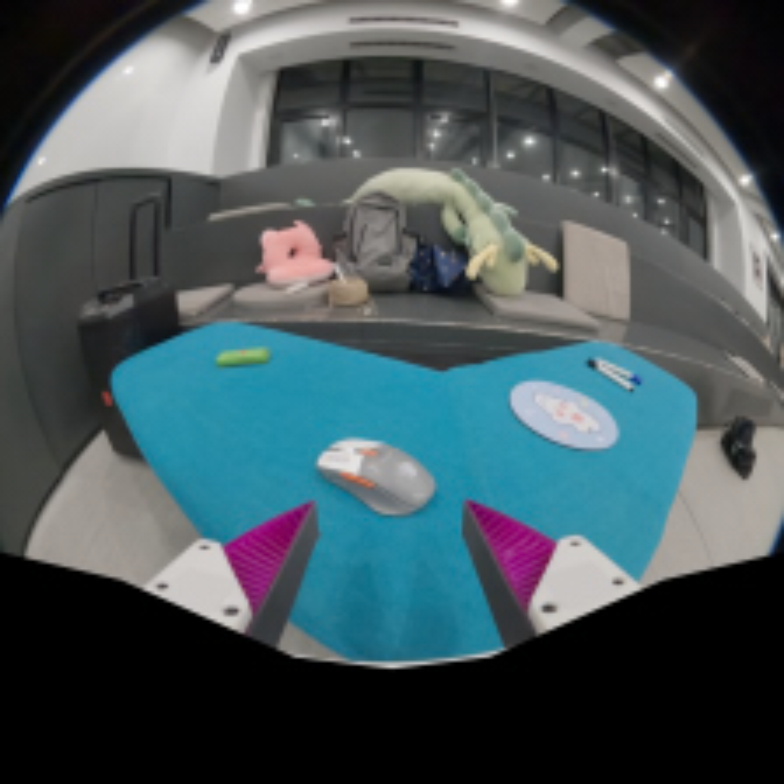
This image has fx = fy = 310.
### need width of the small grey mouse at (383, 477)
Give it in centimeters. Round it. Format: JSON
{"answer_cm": 6}

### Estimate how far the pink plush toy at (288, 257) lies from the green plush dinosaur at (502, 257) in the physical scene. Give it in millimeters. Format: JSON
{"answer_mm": 897}

